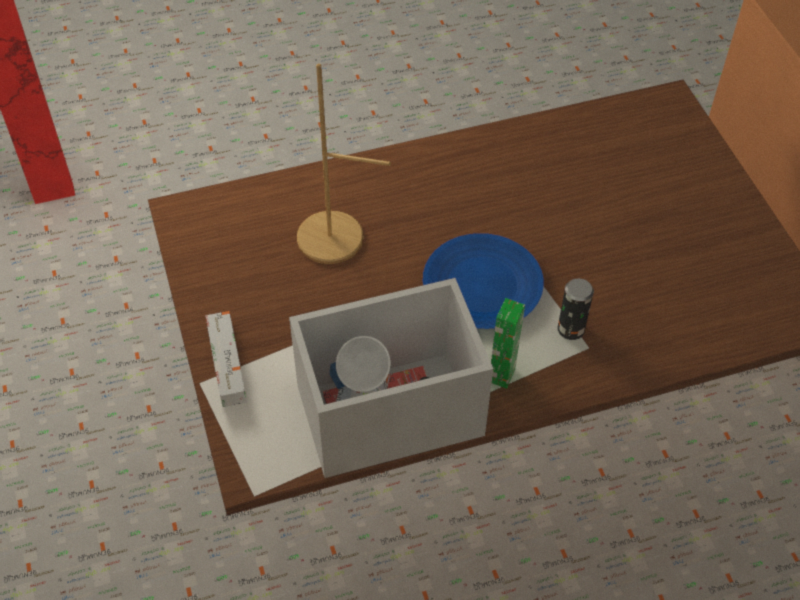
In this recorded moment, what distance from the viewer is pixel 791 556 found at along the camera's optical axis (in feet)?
9.252

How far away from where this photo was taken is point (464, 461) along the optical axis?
2.972 meters

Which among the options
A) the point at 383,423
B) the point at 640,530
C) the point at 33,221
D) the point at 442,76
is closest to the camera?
the point at 383,423

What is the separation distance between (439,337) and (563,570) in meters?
0.926

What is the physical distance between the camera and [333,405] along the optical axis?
1881 mm

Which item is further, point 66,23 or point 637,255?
point 66,23

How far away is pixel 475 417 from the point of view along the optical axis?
2038 mm

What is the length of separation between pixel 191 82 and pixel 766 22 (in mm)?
1886

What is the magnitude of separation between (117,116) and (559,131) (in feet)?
5.643

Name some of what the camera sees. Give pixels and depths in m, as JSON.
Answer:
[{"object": "bowl", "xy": [363, 363], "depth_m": 2.016}]

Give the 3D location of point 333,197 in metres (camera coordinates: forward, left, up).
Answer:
(2.448, 0.141, 0.217)

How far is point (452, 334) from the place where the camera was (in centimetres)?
210.9

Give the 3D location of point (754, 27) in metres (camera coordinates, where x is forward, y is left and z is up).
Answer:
(2.814, -0.862, 0.662)

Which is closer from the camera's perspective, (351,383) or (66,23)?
(351,383)

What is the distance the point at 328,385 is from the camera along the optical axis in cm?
216.1

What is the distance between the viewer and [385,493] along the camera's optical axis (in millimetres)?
2916

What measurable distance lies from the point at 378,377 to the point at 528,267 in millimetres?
475

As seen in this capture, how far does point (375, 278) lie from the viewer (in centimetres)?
231.8
